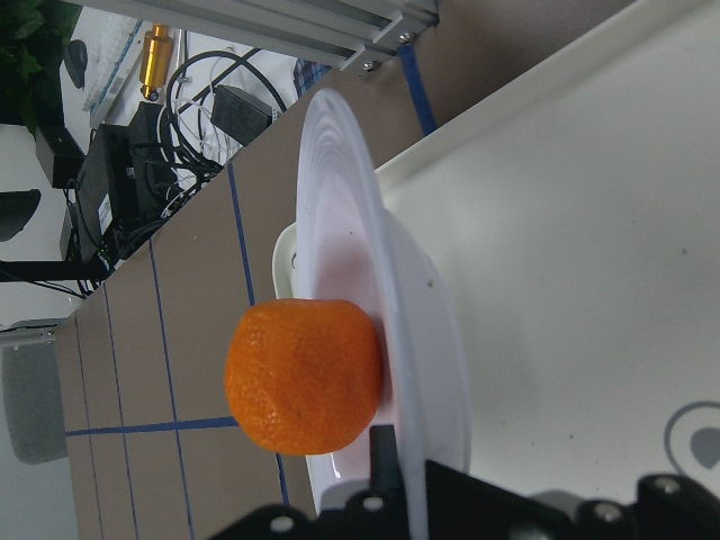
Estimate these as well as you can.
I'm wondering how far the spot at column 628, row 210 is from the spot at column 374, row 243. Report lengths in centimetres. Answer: Approximately 12.4 centimetres
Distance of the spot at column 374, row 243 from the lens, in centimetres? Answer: Approximately 15.2 centimetres
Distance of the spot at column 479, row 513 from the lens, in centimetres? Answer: Approximately 10.8 centimetres
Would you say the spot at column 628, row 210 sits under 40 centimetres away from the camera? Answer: Yes
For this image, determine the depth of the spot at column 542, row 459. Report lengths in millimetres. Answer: Approximately 252 millimetres
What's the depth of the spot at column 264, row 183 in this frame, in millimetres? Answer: Approximately 439 millimetres
